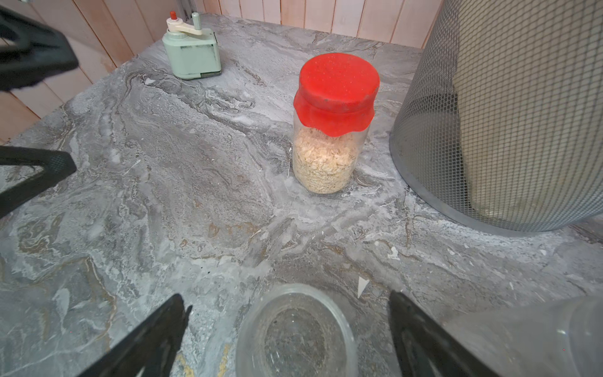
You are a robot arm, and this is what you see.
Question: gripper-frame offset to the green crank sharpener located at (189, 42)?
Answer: Left 17.2 centimetres, up 13.1 centimetres and forward 35.4 centimetres.

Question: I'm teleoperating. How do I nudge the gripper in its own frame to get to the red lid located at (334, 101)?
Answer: Right 3.2 centimetres, up 7.0 centimetres and forward 10.5 centimetres.

